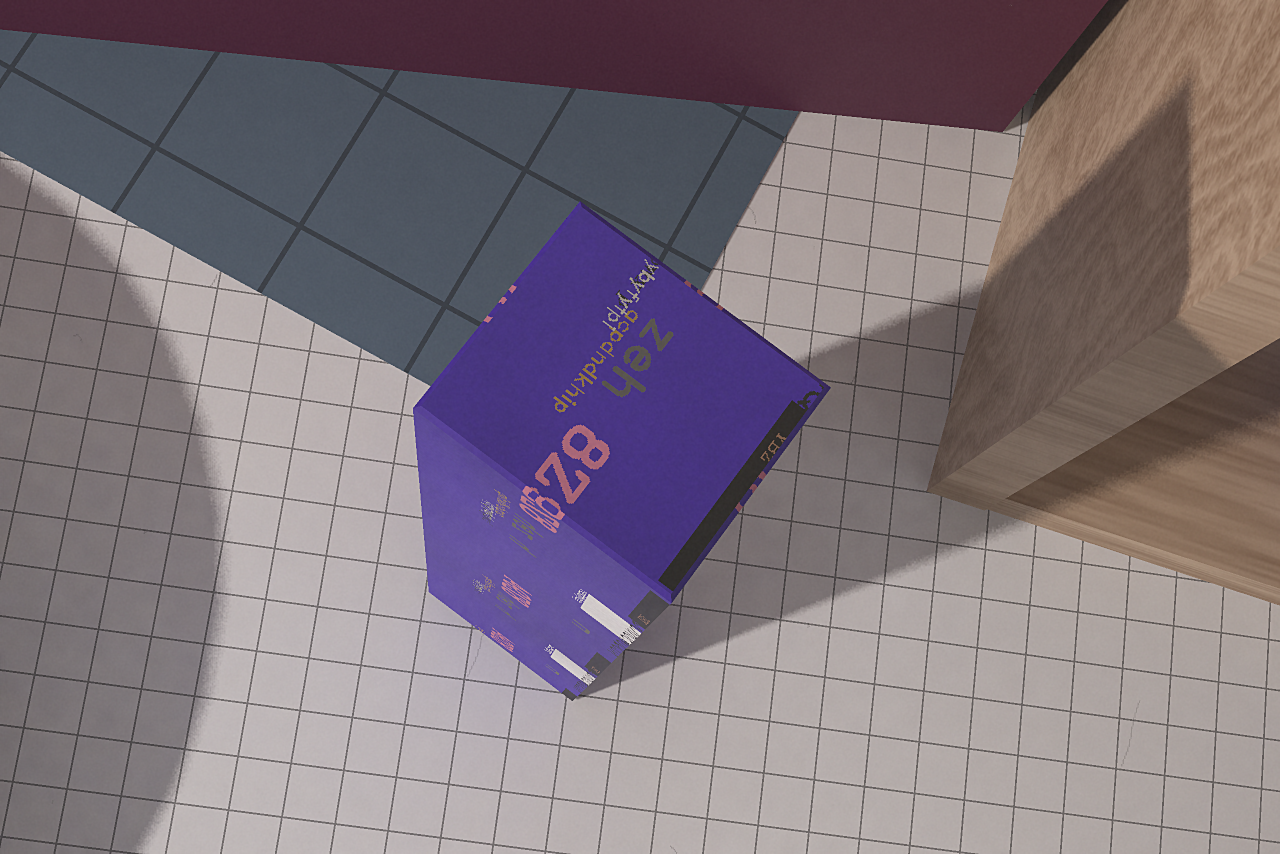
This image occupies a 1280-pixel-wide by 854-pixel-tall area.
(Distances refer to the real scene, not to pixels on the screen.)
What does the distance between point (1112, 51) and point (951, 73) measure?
4.6cm

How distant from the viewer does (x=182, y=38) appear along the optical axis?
0.445 metres

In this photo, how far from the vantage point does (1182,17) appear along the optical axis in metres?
0.351

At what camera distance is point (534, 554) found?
276mm

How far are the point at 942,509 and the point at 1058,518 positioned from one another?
0.029m

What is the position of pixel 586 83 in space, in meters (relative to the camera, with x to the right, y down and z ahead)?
(-0.014, -0.087, 0.456)

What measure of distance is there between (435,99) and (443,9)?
0.038 meters

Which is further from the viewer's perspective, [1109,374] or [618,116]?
[618,116]

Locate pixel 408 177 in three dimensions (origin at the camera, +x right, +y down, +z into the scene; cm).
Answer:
(-5.8, -6.3, 45.0)

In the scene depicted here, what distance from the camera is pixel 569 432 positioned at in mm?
239

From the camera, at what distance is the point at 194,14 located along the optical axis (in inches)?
16.97

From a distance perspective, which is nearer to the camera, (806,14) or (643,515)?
(643,515)

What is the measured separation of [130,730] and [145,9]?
0.171 meters

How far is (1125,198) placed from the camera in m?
0.349

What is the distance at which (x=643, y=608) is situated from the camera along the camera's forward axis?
0.253m

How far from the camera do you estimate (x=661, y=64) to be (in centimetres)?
44.2

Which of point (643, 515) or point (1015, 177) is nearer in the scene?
point (643, 515)
